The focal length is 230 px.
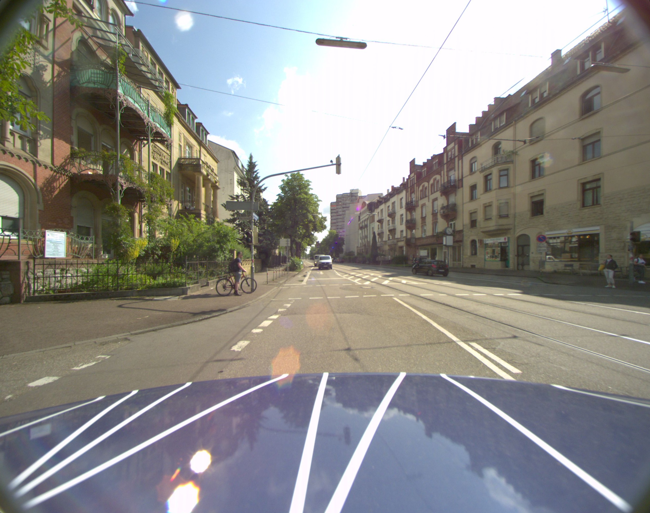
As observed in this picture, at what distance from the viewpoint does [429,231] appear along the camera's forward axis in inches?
1511

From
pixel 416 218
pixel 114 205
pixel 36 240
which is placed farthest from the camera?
pixel 416 218

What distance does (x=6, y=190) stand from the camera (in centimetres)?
824

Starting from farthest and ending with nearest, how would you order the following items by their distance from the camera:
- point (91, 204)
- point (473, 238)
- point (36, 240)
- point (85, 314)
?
point (473, 238) → point (91, 204) → point (36, 240) → point (85, 314)

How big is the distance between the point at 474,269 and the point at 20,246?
3255 cm

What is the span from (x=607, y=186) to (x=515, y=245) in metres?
7.91

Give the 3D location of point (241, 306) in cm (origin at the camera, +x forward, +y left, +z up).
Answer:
(813, 301, -170)

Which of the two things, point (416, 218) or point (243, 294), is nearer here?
point (243, 294)

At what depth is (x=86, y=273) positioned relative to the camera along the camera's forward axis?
8905mm

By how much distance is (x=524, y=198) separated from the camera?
22.1m

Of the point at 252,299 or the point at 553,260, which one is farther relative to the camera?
the point at 553,260

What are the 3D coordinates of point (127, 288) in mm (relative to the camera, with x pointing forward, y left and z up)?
(8618, 7503, -1129)

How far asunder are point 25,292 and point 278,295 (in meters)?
7.89

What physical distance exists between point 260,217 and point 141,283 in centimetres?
1662

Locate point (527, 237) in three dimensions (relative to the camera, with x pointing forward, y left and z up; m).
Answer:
(22.07, -19.42, 2.11)

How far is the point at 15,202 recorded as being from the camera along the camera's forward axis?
27.9 ft

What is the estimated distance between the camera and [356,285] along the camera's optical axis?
41.8 ft

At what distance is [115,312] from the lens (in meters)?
6.80

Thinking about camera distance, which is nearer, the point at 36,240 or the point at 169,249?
the point at 36,240

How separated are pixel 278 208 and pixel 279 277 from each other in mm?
11611

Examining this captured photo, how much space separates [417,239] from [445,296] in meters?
35.9

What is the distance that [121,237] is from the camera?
415 inches

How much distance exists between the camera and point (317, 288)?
41.2ft
